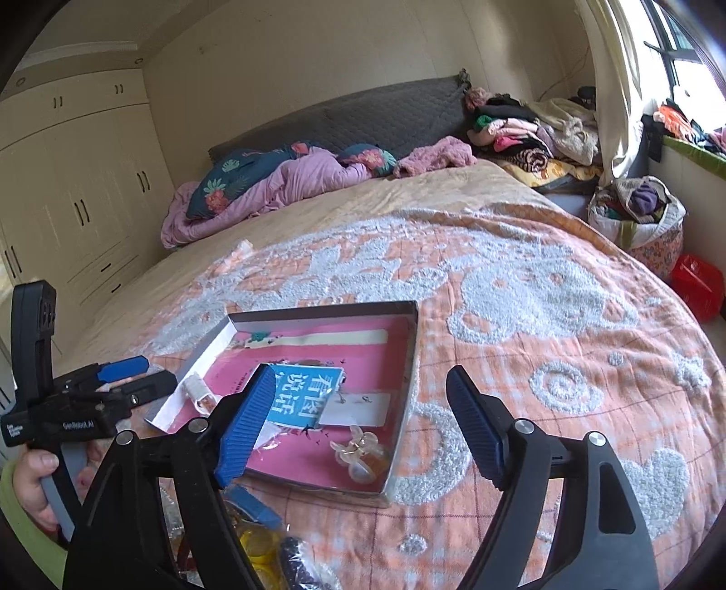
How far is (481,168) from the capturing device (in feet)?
3.520

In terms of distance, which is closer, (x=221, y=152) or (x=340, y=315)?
(x=340, y=315)

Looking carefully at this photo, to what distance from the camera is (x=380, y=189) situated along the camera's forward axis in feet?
3.697

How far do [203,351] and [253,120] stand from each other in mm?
2309

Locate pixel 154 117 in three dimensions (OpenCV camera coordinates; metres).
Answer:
(-2.198, -1.918, 1.861)

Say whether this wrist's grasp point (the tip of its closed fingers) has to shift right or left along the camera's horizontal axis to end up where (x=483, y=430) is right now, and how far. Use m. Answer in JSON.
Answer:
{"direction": "right", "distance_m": 0.039}

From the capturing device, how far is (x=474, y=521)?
0.136 metres

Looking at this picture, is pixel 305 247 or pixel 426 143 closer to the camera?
pixel 305 247

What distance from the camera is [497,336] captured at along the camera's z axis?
0.928 ft

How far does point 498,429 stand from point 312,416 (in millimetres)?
220

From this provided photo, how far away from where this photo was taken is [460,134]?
1578 mm

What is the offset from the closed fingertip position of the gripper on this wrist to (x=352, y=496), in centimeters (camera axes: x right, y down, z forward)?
(-0.7, 9.8, 2.5)

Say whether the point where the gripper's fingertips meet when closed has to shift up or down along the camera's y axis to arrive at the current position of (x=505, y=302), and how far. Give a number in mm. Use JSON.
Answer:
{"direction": "up", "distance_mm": 31}

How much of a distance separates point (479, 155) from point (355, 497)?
176.7 centimetres

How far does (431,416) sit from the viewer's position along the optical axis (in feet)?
0.743

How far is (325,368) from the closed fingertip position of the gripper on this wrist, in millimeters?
193

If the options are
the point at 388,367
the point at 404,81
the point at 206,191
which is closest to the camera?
the point at 388,367

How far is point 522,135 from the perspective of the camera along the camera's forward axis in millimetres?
1100

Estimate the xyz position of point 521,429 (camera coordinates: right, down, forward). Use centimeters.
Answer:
(5.0, 4.1, 7.0)

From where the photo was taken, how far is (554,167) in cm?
108.8

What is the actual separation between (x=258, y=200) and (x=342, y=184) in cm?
47.7

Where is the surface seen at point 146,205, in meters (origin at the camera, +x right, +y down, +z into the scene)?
(-2.055, -0.886, 1.977)

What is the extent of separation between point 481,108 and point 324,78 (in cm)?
121.6

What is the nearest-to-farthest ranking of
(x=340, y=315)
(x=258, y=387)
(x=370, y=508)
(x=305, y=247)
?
(x=258, y=387) < (x=370, y=508) < (x=340, y=315) < (x=305, y=247)

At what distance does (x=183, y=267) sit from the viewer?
39.76 inches

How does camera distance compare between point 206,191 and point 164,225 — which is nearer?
point 206,191

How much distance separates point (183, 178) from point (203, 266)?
2.144 meters
